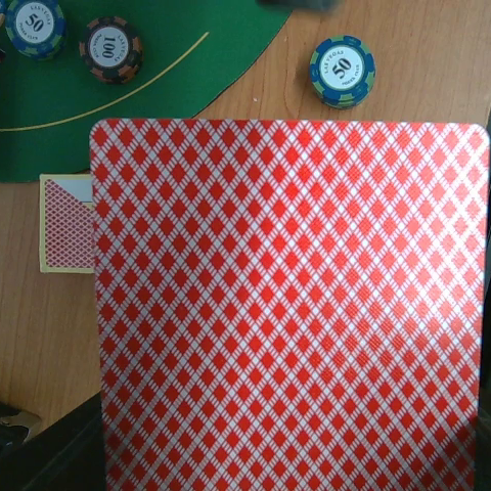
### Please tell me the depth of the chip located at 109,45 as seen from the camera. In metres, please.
0.258 metres.

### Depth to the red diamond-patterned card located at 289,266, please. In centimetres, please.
6.5 centimetres.

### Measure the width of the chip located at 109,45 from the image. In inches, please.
1.7 inches.

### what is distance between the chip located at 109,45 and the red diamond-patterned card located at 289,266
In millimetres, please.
264 millimetres.

